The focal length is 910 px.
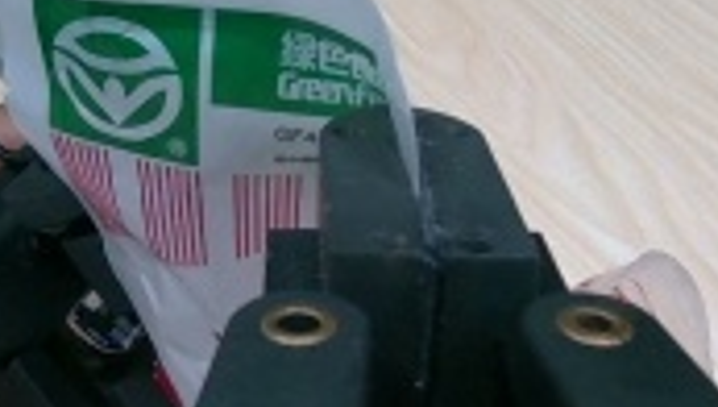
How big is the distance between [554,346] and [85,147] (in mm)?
83

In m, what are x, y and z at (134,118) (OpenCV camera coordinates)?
(-0.031, -0.012, 0.122)

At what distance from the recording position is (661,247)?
315 millimetres

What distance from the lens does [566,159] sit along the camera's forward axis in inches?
13.52

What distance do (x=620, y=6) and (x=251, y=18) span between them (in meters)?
0.34

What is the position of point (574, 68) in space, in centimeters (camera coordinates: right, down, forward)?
(9.0, -5.7, 37.8)

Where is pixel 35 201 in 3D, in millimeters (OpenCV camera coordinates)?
(-67, -1, 185)

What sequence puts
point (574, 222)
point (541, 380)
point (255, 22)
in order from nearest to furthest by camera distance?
point (541, 380)
point (255, 22)
point (574, 222)

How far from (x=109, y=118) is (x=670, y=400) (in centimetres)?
8.4

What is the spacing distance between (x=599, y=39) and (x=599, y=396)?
0.35 metres

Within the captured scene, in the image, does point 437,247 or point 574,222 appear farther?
point 574,222

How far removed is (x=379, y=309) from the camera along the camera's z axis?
8.1cm

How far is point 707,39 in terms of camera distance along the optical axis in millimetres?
388

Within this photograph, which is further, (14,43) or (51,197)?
(51,197)

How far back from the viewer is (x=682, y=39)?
15.28 inches

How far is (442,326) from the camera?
0.08 metres

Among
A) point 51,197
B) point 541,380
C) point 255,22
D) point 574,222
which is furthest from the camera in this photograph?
point 574,222

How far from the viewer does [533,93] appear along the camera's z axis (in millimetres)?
368

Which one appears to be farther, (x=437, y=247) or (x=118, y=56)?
(x=118, y=56)

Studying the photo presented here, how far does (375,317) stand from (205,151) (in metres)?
0.05

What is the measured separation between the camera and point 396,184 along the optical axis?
9.2cm

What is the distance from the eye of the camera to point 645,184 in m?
0.33

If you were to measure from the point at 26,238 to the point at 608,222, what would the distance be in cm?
20.7
